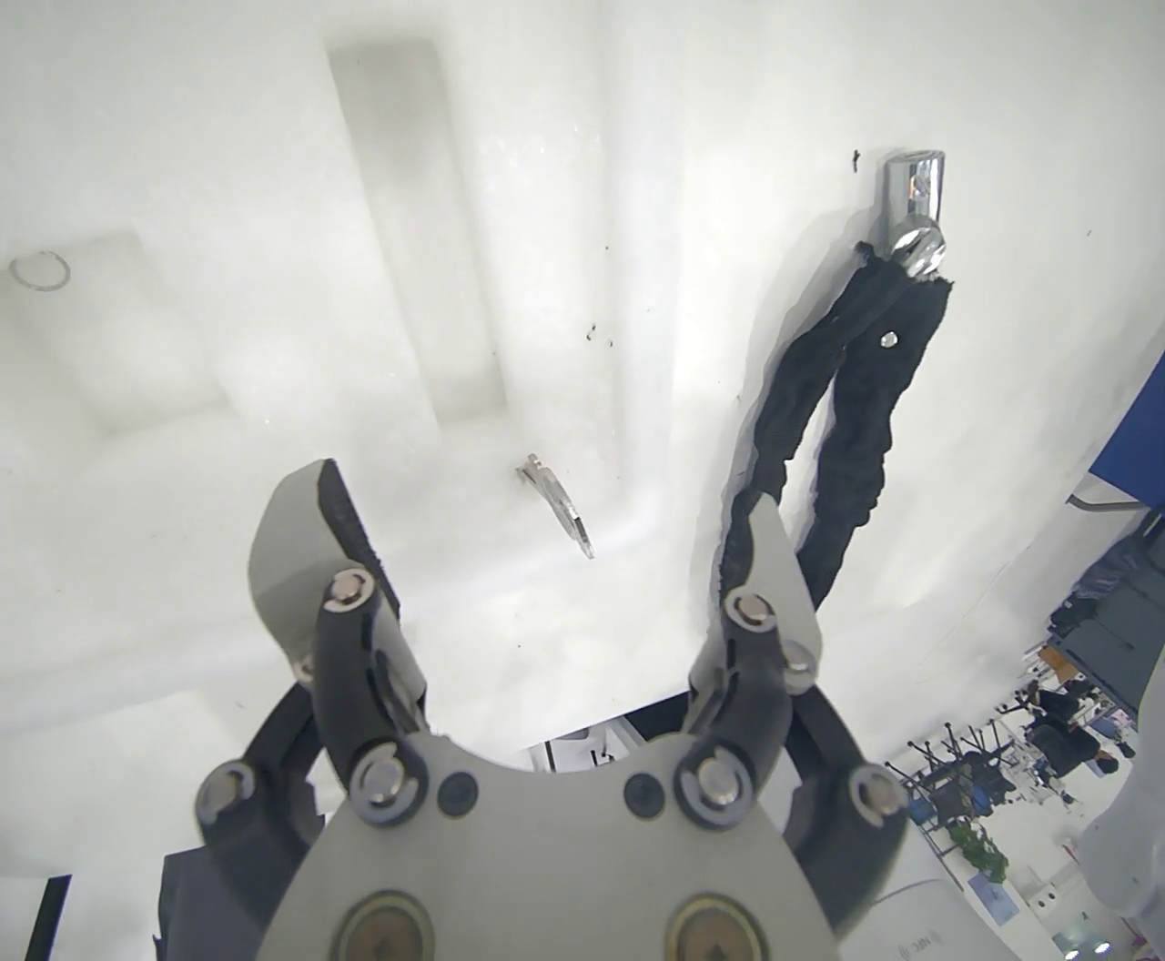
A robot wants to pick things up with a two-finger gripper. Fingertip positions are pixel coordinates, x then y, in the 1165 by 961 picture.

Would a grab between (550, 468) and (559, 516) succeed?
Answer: No

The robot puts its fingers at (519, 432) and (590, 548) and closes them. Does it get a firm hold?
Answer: Yes

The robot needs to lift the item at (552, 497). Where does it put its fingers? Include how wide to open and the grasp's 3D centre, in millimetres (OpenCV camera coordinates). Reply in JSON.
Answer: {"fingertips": [[523, 522], [593, 470]], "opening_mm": 31, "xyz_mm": [0, 4, 153]}

